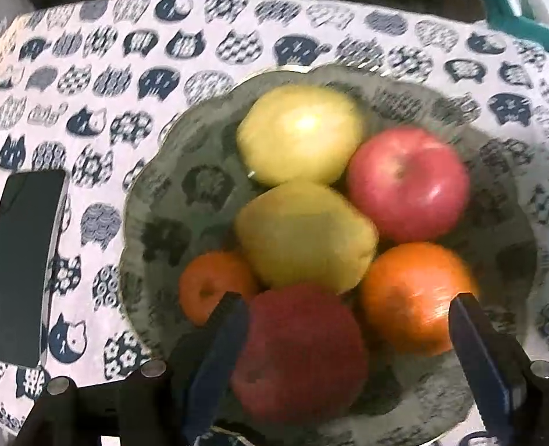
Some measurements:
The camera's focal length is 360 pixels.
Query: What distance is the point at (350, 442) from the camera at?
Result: approximately 6.8 in
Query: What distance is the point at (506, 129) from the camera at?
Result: approximately 9.1 in
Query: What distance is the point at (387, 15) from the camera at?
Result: approximately 11.0 in
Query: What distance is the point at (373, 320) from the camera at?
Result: approximately 6.9 in
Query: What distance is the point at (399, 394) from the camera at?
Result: approximately 7.4 in
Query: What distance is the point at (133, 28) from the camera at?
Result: approximately 11.8 in
